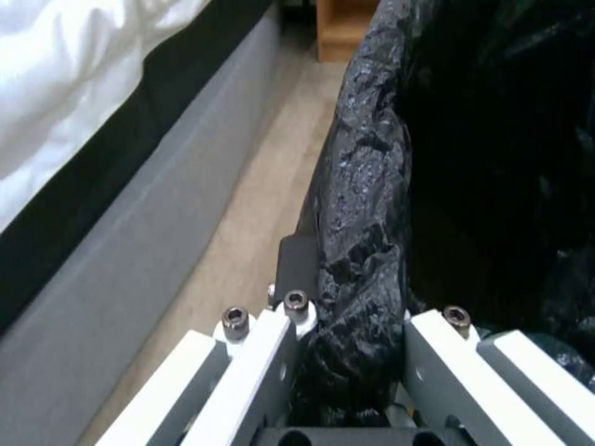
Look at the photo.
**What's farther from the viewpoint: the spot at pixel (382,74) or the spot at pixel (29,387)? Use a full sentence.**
Of the spot at pixel (382,74) and the spot at pixel (29,387), the one with the larger depth is the spot at pixel (29,387).

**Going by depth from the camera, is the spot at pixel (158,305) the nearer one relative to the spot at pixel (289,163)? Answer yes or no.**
Yes

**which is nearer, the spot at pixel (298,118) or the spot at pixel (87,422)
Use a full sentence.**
In this photo, of the spot at pixel (298,118) and the spot at pixel (87,422), the one closer to the camera is the spot at pixel (87,422).

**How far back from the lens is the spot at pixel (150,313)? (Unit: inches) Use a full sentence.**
The range from the camera to the spot at pixel (150,313) is 20 inches.

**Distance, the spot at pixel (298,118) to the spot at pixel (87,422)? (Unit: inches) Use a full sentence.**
The direct distance between the spot at pixel (298,118) and the spot at pixel (87,422) works out to 27 inches.

